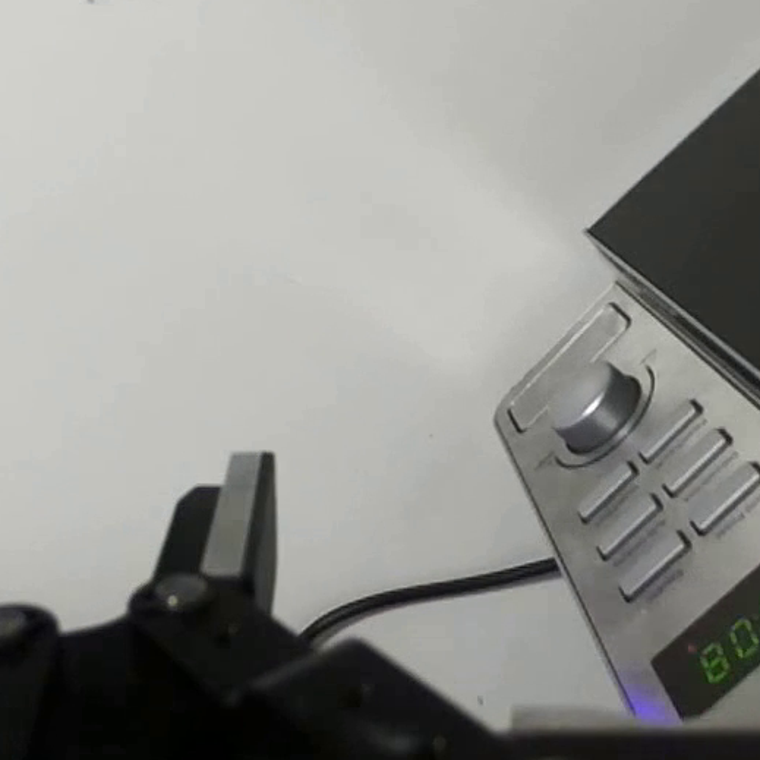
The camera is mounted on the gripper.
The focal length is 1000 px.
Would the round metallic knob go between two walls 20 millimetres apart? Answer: No.
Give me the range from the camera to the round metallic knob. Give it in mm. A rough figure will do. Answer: 337 millimetres.
